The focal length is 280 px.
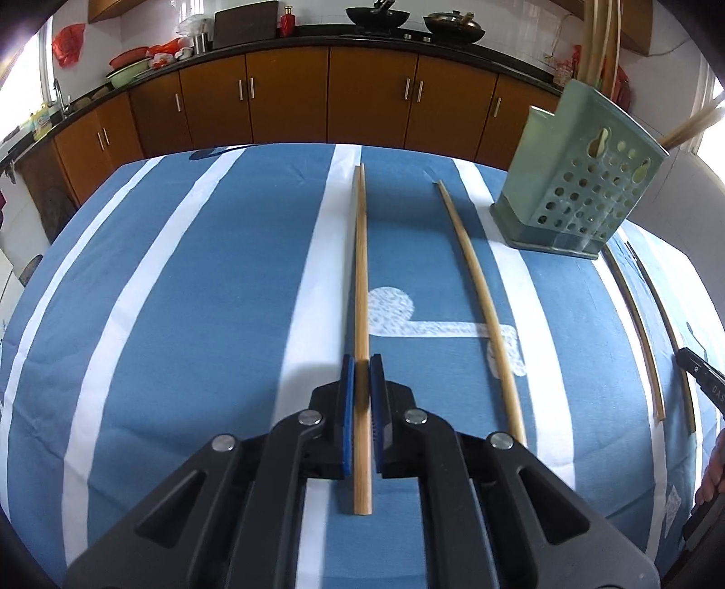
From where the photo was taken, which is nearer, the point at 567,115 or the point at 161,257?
the point at 567,115

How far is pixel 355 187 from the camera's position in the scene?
0.22 m

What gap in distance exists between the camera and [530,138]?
15.2cm

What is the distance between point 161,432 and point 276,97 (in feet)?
4.41

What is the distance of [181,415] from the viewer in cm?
10.4

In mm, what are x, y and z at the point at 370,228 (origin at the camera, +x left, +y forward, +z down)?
(-6, 191, -47)

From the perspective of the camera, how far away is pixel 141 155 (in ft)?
3.59

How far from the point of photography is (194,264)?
15.9 centimetres

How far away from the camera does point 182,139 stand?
1088 millimetres

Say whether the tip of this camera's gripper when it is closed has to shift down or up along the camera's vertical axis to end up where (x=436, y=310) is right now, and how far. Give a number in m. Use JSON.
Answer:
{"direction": "up", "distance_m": 0.027}

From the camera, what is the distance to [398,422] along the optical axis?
0.260 ft

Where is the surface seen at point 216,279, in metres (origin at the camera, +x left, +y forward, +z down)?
(0.088, 0.154, -0.010)

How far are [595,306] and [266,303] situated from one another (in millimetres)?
243

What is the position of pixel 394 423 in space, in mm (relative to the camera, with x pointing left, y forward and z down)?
(-10, 78, 39)

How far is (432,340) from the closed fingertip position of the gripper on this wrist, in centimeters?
4.1

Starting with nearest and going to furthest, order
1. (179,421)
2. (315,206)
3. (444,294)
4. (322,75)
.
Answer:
(179,421)
(444,294)
(315,206)
(322,75)

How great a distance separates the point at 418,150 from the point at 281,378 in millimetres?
1360

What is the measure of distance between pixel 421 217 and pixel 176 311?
7.17 inches

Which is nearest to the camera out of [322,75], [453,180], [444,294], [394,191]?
[444,294]

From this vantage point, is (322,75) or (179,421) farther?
(322,75)

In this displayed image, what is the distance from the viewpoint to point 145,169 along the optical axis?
24.6 centimetres

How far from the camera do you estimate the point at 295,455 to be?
6.1 cm

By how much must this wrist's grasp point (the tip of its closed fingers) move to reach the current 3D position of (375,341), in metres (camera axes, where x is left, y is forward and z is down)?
(-0.007, 0.009, -0.012)

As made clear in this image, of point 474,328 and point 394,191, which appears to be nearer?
point 474,328

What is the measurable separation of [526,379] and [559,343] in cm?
4.3

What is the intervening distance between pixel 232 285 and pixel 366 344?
0.09m

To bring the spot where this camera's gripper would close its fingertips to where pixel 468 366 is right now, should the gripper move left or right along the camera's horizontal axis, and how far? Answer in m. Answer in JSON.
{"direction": "right", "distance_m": 0.056}
